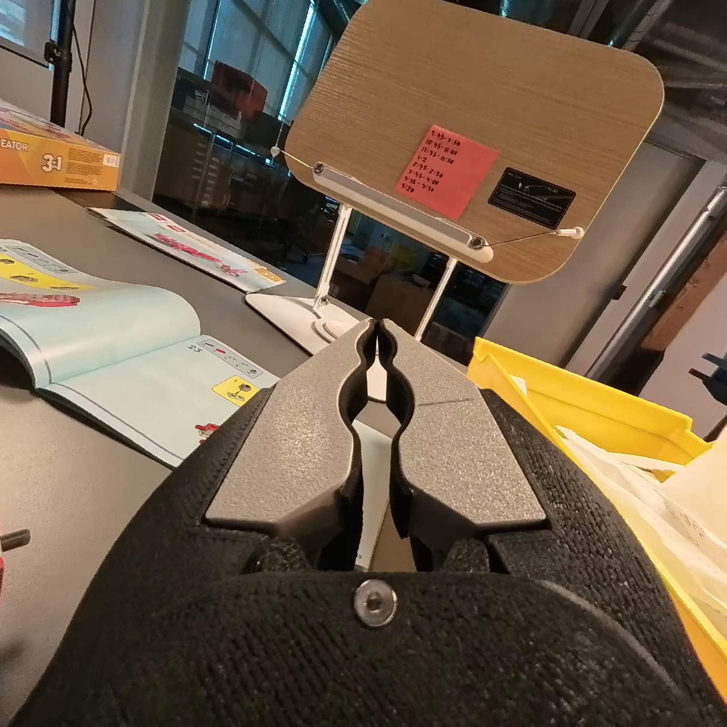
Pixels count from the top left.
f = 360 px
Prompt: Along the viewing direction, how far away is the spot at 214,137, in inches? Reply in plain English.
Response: The spot at 214,137 lies at roughly 132.9 in from the camera.

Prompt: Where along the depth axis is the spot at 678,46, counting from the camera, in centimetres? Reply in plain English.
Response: The distance from the camera to the spot at 678,46 is 231.6 cm.

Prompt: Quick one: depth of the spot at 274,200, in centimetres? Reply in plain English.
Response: Relative to the camera, the spot at 274,200 sits at a depth of 420.2 cm.

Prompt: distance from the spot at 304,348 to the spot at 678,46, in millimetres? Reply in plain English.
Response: A string stretched from the spot at 304,348 to the spot at 678,46 would measure 3680 mm.

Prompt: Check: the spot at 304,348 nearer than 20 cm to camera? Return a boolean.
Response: False

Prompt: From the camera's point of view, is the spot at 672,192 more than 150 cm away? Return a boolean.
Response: True

